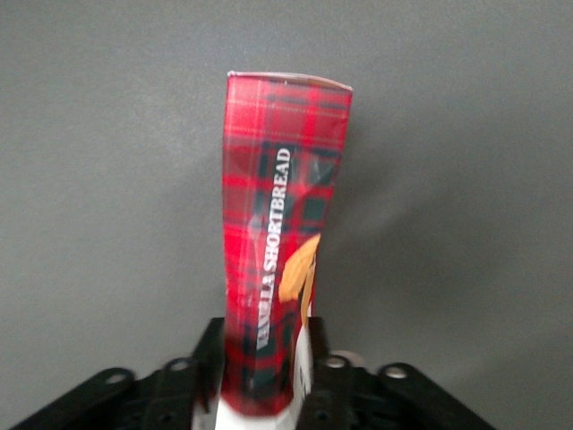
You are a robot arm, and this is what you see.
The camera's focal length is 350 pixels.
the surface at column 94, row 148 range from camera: 21 centimeters
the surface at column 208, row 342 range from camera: 13 centimeters
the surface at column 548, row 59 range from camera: 20 centimeters
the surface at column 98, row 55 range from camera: 19 centimeters
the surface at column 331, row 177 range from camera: 12 centimeters
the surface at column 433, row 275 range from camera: 22 centimeters
